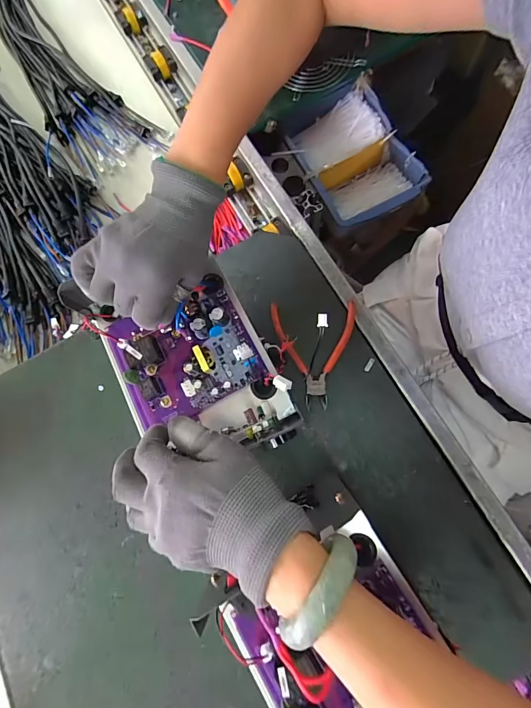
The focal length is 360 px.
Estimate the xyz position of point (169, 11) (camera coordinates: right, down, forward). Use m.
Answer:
(-0.175, -0.630, 0.597)

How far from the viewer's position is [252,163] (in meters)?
0.541

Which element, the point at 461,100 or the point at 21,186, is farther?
the point at 461,100

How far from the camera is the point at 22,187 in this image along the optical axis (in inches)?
24.00

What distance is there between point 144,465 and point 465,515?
1.267 feet

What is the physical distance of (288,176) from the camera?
0.583m

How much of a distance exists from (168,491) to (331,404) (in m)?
0.275

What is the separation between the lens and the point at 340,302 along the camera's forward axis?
0.504 metres

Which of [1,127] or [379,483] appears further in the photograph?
[1,127]

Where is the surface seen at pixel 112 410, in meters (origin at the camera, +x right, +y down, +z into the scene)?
(-0.217, 0.076, 0.506)

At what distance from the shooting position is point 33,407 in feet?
1.671

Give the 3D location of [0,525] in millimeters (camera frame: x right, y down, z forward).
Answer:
(-356, 227, 485)

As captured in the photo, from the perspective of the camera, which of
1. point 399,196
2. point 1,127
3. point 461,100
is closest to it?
point 399,196

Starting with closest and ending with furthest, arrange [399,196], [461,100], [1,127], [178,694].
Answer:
[178,694], [399,196], [1,127], [461,100]

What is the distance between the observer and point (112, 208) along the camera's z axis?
64.8cm

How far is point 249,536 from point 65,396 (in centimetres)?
39.0

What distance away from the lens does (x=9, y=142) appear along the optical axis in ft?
2.158

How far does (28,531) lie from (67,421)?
0.144 m

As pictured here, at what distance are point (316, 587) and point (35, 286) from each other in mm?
625

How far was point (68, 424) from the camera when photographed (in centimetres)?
50.7

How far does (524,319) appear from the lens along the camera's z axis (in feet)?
0.862

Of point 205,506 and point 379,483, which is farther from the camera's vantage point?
point 379,483

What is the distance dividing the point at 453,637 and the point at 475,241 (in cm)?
43.5
